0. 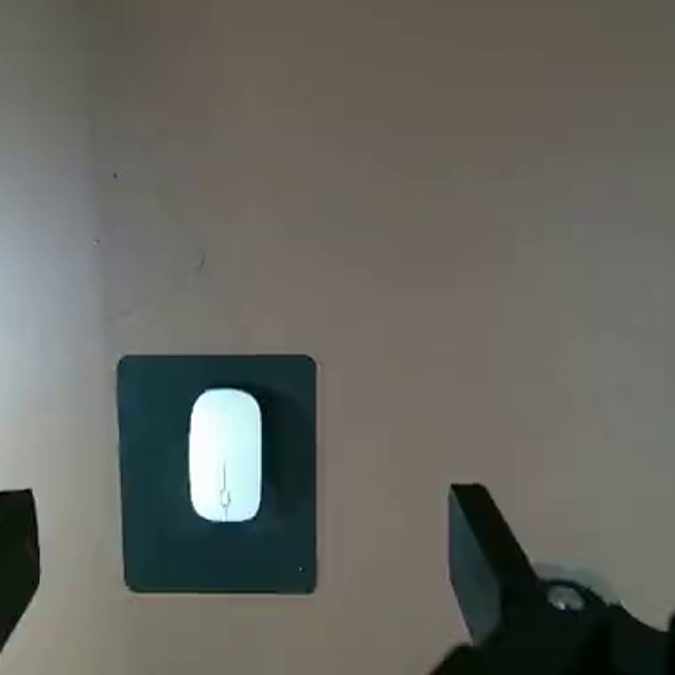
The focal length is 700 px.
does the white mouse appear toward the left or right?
left
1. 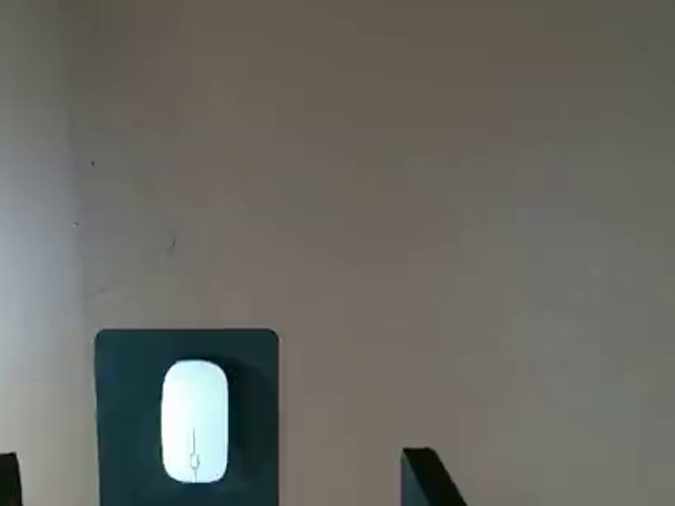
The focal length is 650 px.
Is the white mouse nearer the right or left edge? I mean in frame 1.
left
